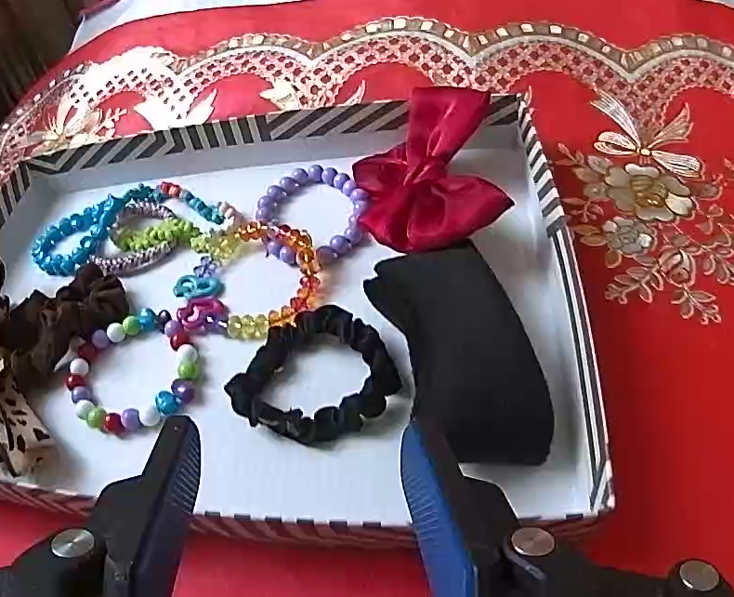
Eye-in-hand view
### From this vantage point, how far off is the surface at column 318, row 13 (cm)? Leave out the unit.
38.7

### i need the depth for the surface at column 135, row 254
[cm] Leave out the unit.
29.5

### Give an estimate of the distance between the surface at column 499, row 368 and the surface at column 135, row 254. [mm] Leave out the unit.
205

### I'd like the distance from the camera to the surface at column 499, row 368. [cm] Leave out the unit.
19.3

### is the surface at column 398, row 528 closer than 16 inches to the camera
Yes.

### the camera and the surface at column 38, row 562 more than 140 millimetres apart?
No.

